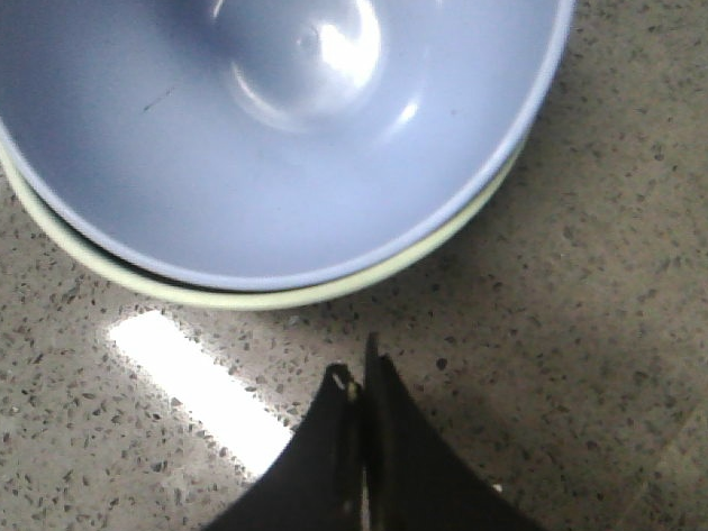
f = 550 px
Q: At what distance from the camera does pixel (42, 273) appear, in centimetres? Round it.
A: 18 centimetres.
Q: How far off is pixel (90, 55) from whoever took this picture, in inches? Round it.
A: 6 inches.
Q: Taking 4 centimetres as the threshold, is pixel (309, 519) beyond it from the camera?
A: Yes.
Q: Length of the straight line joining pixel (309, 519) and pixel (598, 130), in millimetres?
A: 162 millimetres.
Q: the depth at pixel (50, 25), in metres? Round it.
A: 0.14 metres.
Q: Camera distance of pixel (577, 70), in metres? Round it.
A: 0.19 metres.
